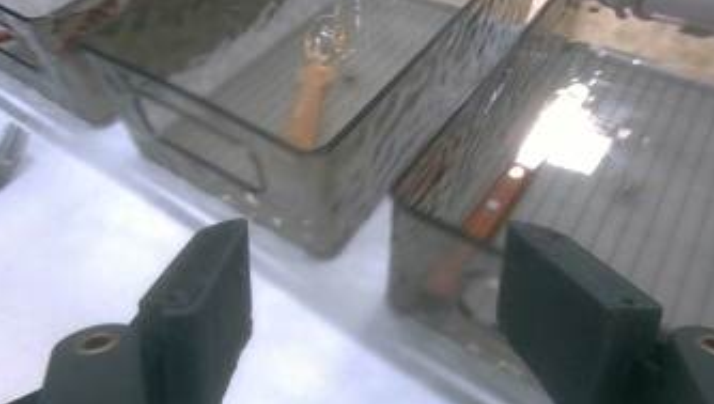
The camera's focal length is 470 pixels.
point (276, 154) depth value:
7.3 inches
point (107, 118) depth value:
11.8 inches
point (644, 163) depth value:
10.8 inches
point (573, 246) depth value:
3.5 inches
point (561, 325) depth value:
3.2 inches
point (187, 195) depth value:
10.3 inches
